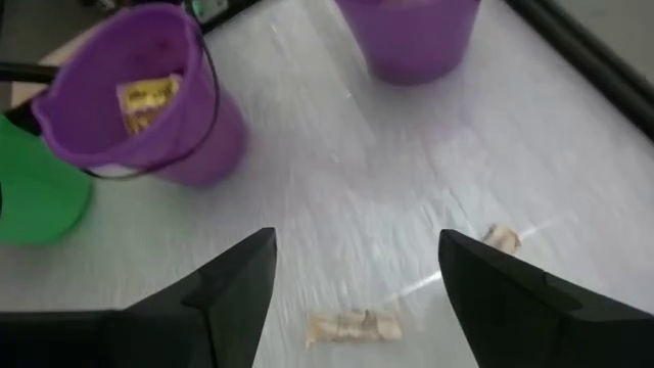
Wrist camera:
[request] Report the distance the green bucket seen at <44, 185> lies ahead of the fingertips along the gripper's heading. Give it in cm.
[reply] 25.0
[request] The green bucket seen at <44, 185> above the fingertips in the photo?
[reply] yes
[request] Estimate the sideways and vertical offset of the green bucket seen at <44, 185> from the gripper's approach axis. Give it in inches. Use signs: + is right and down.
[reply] (-13.1, 2.9)
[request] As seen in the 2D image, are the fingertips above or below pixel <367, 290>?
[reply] above
